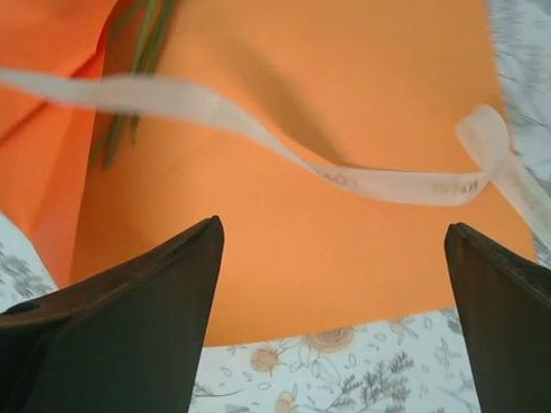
Question: Poking the cream ribbon at <158, 96> so it moves toward the image's vertical centre line: left or right side?
Answer: left

Question: Would the cream ribbon at <158, 96> mostly fit inside a crop of the image's right half?
Answer: no

